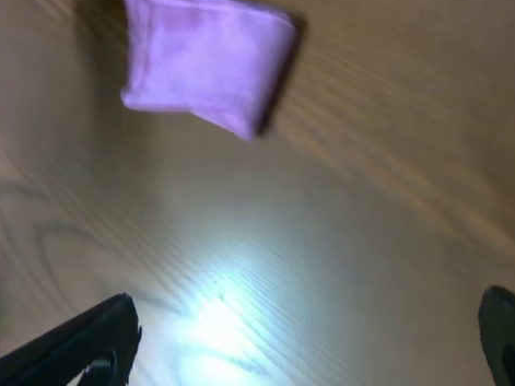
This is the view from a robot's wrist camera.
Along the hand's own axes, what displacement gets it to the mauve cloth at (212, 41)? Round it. 8 cm left, then 6 cm up, then 26 cm forward
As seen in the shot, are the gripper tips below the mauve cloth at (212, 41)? yes
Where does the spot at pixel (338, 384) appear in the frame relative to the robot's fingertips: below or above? below
